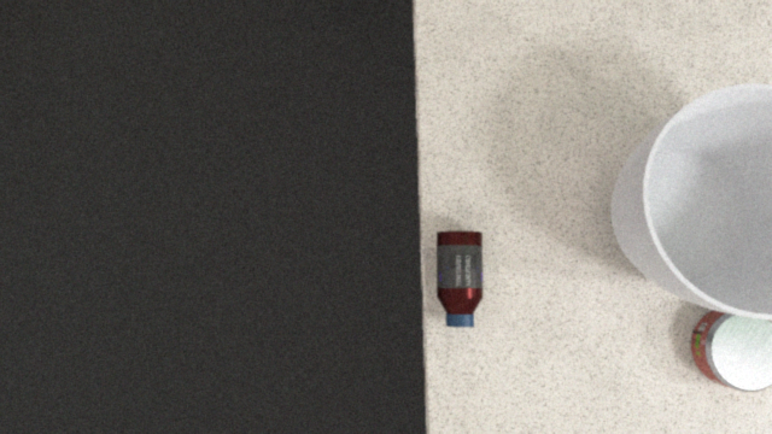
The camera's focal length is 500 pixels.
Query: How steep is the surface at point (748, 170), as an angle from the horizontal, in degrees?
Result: 70
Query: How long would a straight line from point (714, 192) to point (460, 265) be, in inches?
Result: 12.2
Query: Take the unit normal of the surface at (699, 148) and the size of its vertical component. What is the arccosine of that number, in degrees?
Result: 66
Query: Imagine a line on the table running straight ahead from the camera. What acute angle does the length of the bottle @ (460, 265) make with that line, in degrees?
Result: 5
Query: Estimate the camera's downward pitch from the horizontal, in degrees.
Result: 84
